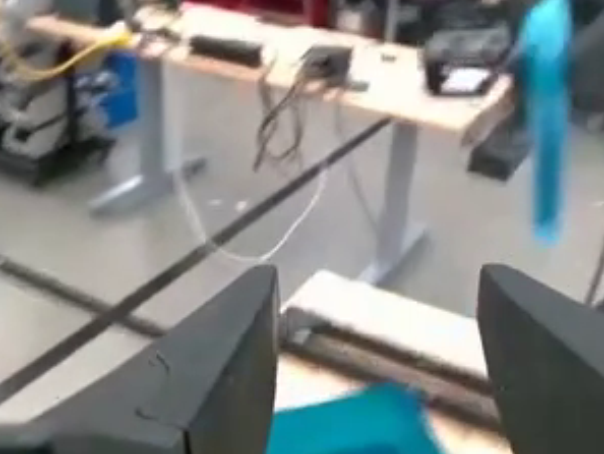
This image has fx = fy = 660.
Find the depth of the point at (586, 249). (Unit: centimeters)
The camera is 290.8 centimeters from the point at (586, 249).

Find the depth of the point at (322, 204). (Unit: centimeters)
The camera is 314.4 centimeters from the point at (322, 204).

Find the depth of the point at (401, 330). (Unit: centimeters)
The camera is 86.4 centimeters from the point at (401, 330).

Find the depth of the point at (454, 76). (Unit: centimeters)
The camera is 33.8 centimeters from the point at (454, 76).

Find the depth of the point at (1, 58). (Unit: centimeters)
The camera is 285.3 centimeters from the point at (1, 58).

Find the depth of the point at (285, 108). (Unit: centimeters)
The camera is 226.0 centimeters from the point at (285, 108).

